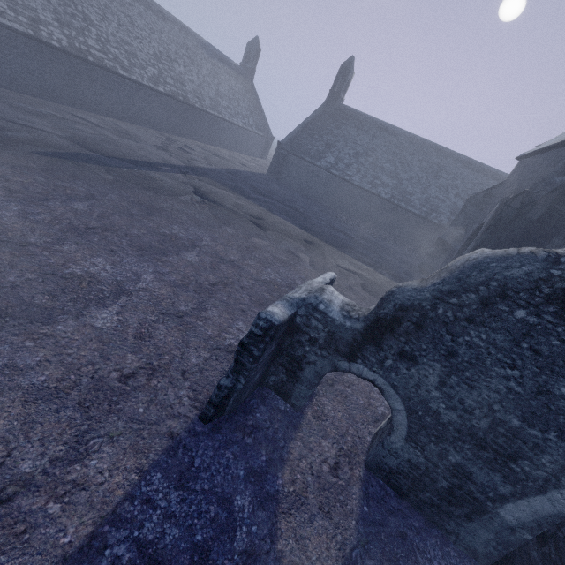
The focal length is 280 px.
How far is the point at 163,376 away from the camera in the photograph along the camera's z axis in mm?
4332

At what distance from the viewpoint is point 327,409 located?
16.8 feet

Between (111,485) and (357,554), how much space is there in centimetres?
295

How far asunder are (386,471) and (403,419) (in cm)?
98

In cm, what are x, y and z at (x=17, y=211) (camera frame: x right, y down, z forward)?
(-598, -160, 637)

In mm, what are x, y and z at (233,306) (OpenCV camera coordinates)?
(-1153, 571, 6648)

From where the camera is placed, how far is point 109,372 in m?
4.04

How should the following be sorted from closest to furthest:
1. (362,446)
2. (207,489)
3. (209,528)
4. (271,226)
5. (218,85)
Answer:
(209,528) → (207,489) → (362,446) → (271,226) → (218,85)

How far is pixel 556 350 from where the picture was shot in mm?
3014

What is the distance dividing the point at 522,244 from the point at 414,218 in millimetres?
15040

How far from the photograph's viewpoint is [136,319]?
201 inches

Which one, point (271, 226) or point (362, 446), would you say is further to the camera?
point (271, 226)

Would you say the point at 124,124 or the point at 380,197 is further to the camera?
the point at 380,197

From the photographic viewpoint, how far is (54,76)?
1692cm

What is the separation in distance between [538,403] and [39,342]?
640 cm

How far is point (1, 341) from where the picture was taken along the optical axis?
12.4ft

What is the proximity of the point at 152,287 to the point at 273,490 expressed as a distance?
4418mm

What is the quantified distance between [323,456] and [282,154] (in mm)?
27493

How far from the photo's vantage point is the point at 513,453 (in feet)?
11.2

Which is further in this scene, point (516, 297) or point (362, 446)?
point (362, 446)

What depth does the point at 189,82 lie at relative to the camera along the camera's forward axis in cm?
2650

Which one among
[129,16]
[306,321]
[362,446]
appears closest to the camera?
[306,321]

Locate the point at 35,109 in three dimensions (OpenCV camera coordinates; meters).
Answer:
(-12.43, -8.74, 14.23)
